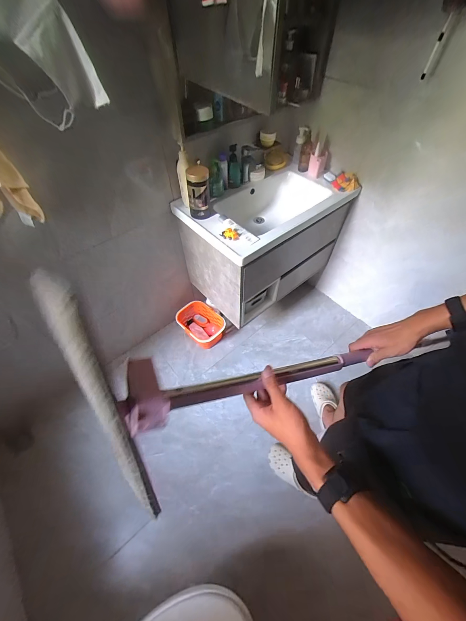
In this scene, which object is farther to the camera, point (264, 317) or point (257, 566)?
point (264, 317)

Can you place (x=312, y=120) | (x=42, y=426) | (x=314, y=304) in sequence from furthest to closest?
1. (x=314, y=304)
2. (x=42, y=426)
3. (x=312, y=120)

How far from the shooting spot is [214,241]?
1.05m

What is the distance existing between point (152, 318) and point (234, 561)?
4.105 feet

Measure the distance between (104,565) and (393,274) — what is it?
1.95 metres

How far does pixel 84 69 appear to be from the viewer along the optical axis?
638mm

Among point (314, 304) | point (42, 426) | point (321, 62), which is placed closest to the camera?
point (321, 62)

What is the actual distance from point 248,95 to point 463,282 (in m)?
1.14

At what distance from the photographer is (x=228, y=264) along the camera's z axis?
42.81 inches

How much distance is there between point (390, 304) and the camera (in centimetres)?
152.1

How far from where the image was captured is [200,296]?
168.5cm

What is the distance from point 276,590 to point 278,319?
51.07 inches

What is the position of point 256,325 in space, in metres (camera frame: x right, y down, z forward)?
(0.160, 0.103, 1.703)

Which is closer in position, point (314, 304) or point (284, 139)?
point (284, 139)

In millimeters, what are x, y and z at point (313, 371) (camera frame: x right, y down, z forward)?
(156, 118, 487)

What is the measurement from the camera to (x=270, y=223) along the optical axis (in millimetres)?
1386

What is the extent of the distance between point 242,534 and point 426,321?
117.4cm

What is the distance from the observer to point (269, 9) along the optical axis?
2.331 ft

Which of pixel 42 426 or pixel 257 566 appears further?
pixel 42 426

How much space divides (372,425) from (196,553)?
112.3 cm

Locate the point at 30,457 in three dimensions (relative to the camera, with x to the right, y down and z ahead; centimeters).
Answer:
(-103.5, 75.1, 128.0)

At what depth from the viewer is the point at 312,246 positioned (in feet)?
4.37

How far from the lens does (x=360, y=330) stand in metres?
1.66
